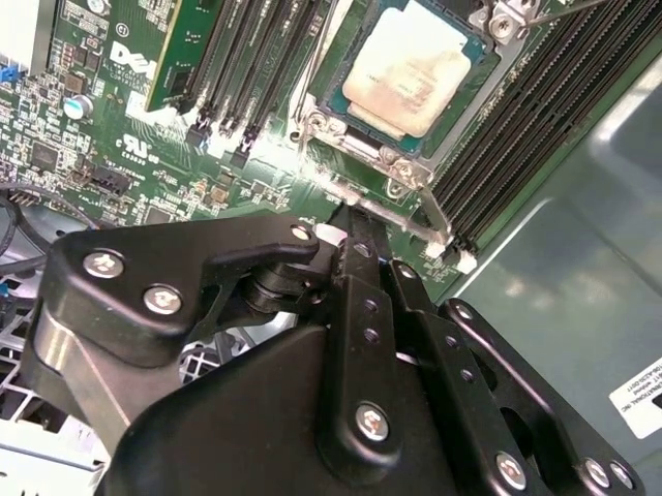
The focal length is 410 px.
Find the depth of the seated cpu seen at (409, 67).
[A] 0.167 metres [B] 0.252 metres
A
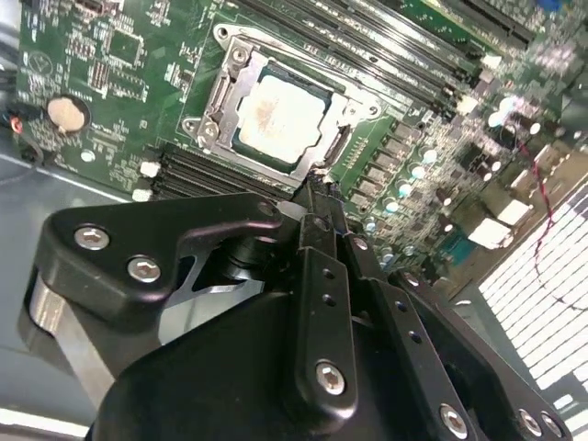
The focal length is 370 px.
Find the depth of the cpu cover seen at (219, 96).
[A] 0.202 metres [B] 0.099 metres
A
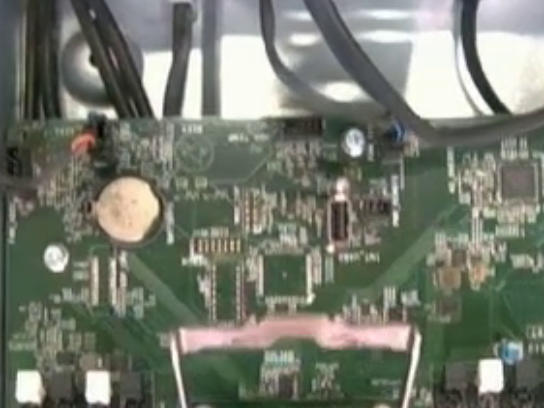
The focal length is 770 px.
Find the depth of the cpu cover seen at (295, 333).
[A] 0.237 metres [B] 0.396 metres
A
